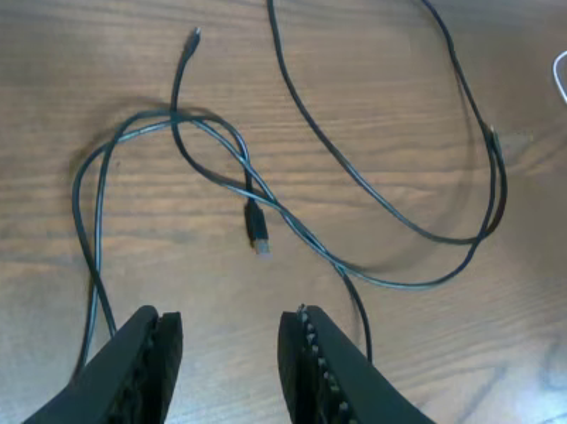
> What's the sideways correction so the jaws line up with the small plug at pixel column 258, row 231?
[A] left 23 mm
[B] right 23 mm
[B] right 23 mm
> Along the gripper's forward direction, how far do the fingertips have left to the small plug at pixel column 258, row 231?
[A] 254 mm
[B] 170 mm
[A] 254 mm
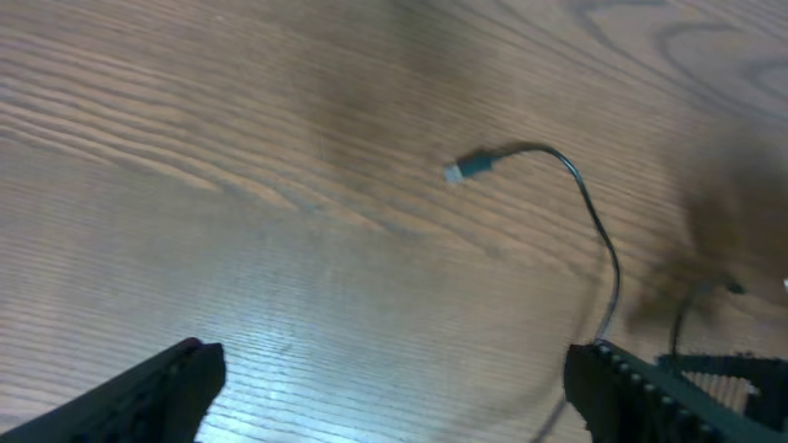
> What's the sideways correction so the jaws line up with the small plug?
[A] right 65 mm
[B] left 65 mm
[A] right 65 mm
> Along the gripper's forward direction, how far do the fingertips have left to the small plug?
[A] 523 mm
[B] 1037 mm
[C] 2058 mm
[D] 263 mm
[D] 263 mm
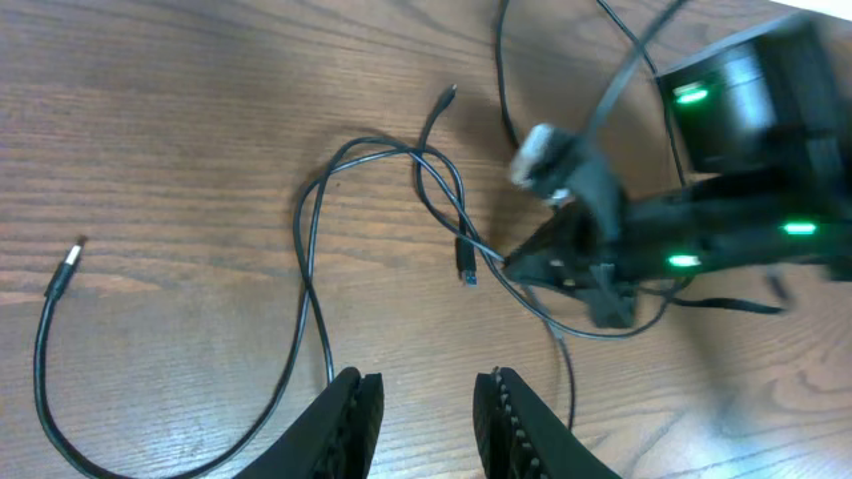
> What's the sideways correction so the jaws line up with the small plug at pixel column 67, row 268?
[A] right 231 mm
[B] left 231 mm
[B] left 231 mm
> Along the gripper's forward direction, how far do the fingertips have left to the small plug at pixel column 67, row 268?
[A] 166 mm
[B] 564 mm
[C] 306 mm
[A] 166 mm
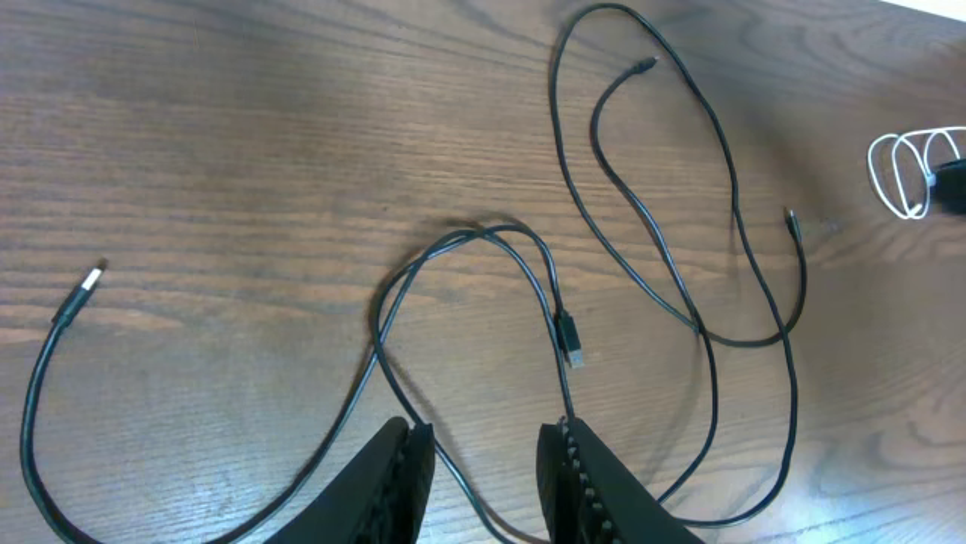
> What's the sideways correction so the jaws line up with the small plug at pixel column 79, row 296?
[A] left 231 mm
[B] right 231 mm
[A] left 231 mm
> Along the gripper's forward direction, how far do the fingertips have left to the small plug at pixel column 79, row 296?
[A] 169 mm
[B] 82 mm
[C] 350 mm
[A] 169 mm
